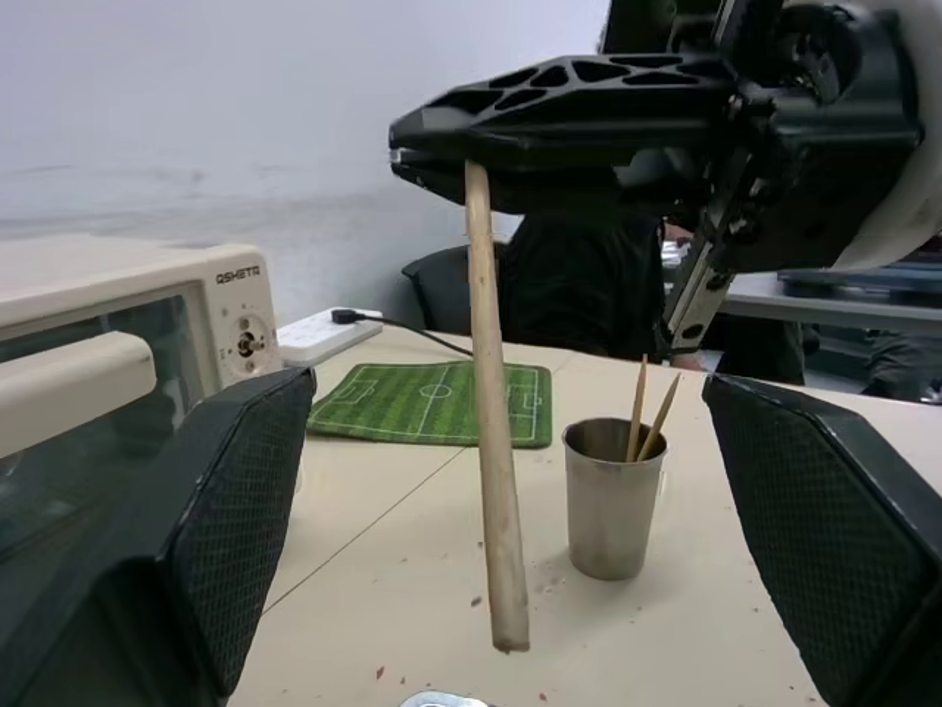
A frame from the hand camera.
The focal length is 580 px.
Planning a pinch grasp on the cup at x=615, y=497: how wide is it?
(A) 0.02m (B) 0.05m
(B) 0.05m
camera to the cup at x=615, y=497 distance pls
(A) 0.69m (B) 0.33m
(B) 0.33m
How long is the cup at x=615, y=497 in reality?
(A) 0.04m (B) 0.15m (C) 0.10m (D) 0.07m
(C) 0.10m
